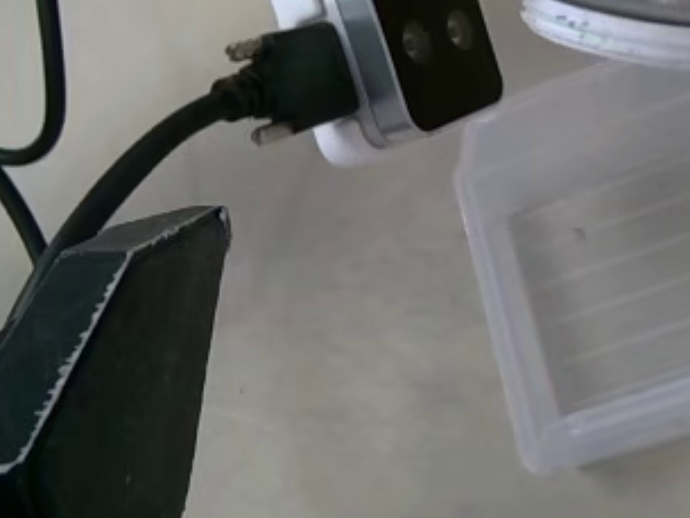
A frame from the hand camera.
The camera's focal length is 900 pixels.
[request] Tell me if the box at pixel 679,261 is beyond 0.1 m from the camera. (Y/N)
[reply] Y
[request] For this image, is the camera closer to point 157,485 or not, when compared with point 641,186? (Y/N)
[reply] Y
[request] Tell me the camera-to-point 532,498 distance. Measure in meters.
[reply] about 0.254 m
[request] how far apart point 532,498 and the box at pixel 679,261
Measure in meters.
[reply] about 0.083 m
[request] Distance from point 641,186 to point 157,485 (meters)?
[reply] about 0.236 m
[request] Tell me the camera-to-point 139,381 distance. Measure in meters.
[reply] about 0.076 m
